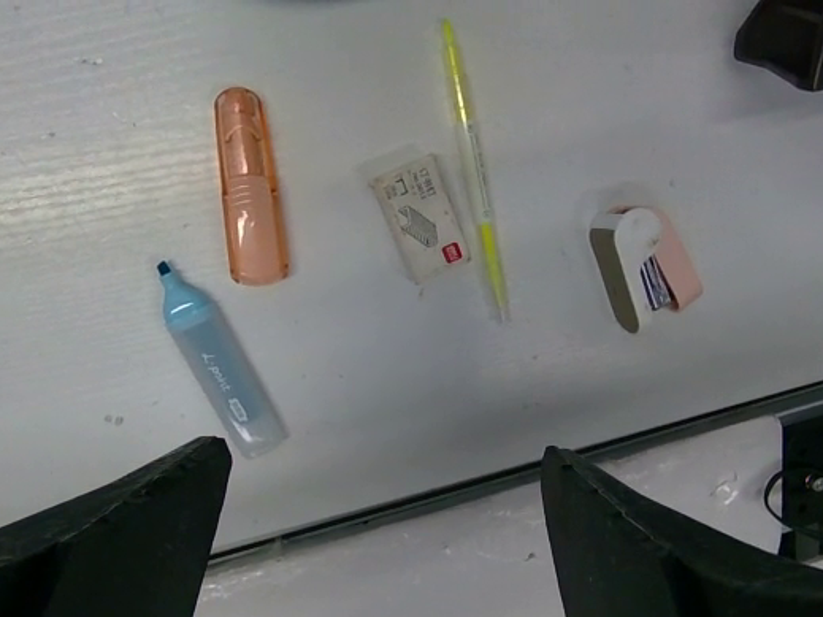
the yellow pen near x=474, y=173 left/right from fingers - 3.8 centimeters to the right
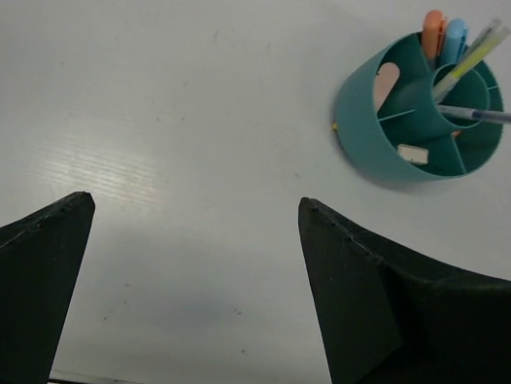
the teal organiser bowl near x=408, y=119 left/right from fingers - 20.0 centimeters to the right
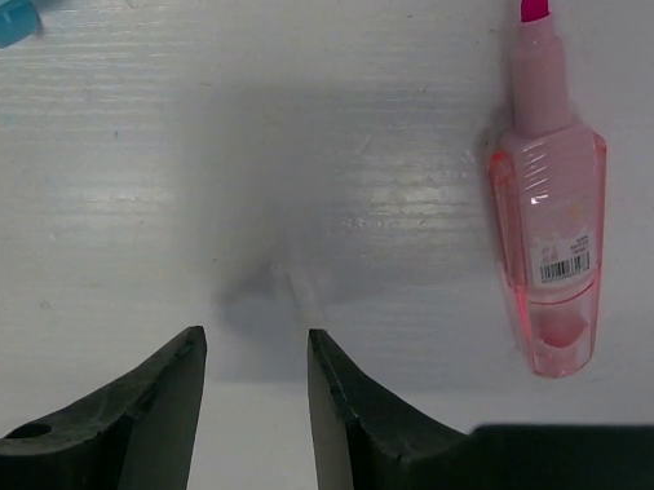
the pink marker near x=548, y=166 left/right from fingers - 7.3 centimeters to the right
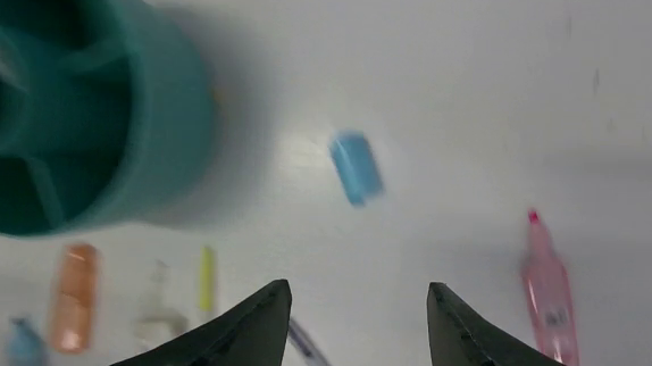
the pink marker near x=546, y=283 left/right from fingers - 11.9 centimeters to the right
